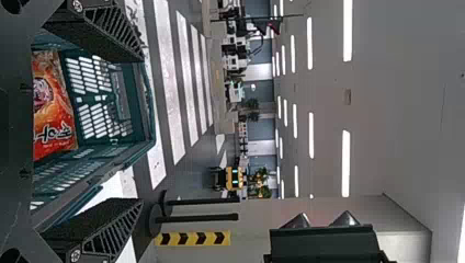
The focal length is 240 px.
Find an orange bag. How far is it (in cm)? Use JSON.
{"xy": [52, 107], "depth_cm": 34.5}
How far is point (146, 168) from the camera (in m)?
2.394
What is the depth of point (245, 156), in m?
12.164
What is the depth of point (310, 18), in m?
5.777
